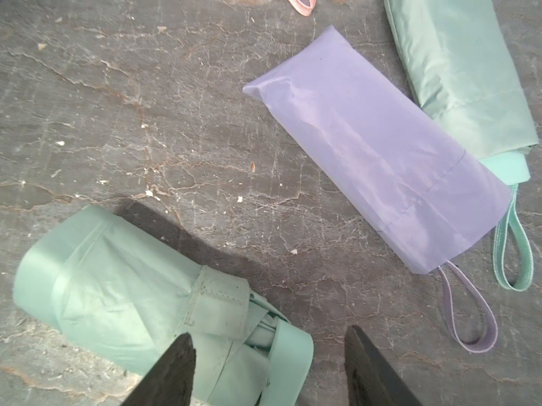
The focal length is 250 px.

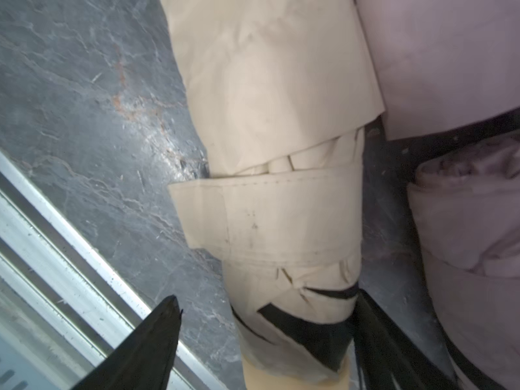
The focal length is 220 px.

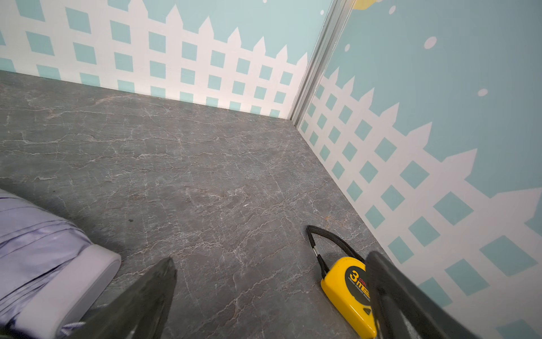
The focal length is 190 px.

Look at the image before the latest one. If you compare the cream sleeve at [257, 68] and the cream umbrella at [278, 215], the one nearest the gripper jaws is the cream umbrella.
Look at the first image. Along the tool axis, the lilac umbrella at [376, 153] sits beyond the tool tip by 9.8 centimeters.
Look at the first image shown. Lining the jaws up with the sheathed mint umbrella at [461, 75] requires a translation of 13.8 centimeters right and 9.2 centimeters up.
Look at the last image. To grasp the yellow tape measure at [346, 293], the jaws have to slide right.
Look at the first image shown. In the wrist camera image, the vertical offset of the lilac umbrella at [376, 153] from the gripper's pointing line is 4.9 centimeters up.
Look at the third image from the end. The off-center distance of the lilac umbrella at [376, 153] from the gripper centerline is 7.1 centimeters right.
